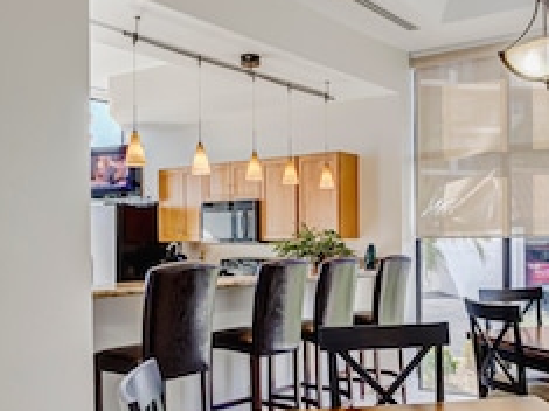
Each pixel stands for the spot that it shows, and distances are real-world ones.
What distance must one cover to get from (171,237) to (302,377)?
10.4 ft

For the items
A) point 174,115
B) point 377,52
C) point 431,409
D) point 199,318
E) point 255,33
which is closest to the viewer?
point 431,409

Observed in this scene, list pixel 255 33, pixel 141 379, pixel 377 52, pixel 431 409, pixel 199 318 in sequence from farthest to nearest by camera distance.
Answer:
pixel 377 52 > pixel 255 33 > pixel 199 318 > pixel 431 409 > pixel 141 379

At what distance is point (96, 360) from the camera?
139 inches

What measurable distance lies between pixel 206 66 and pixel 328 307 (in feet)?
6.92

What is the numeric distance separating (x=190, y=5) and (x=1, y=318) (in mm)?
2094

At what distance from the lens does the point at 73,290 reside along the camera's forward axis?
9.62 feet

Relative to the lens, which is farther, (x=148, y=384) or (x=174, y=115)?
(x=174, y=115)

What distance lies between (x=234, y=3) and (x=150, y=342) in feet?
7.04

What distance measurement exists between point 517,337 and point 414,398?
6.98 feet

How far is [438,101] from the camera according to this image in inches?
223

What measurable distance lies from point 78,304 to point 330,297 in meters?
1.60

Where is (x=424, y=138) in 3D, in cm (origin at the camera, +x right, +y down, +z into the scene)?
(130, -56, 575)

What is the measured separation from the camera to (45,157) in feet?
9.41

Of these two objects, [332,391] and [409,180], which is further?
[409,180]

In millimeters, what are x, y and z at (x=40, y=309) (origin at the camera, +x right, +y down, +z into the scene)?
(-879, 413, 2820)

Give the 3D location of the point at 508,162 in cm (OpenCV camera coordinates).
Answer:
(186, -34, 522)

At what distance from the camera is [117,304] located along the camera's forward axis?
3827 millimetres

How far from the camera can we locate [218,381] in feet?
14.0

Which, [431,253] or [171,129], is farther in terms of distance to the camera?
[171,129]

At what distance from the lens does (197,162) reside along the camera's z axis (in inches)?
213

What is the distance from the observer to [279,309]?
3.77 metres

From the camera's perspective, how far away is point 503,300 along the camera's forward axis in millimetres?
4288
